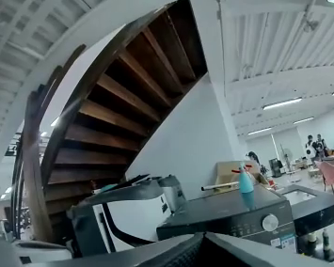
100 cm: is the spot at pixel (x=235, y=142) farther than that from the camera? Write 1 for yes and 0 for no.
1
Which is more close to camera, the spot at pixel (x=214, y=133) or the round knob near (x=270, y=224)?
the round knob near (x=270, y=224)
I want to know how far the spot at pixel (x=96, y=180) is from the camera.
~188.9 cm
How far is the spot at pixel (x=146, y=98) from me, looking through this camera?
~189.5 cm
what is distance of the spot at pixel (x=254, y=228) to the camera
~38.5 cm
